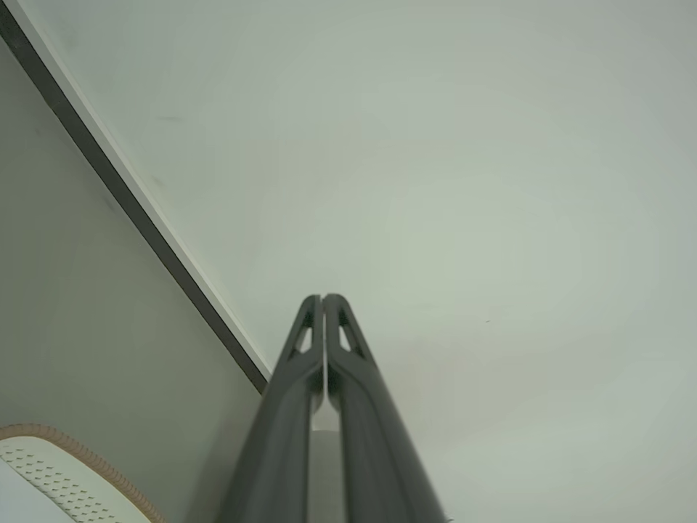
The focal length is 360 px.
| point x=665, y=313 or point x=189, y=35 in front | Point x=189, y=35 |
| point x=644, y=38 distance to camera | 20 inches |
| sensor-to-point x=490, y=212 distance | 26 inches |
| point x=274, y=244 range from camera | 27 inches |
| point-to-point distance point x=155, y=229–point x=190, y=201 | 4 inches |
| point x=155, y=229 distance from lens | 27 inches |
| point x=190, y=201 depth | 26 inches |
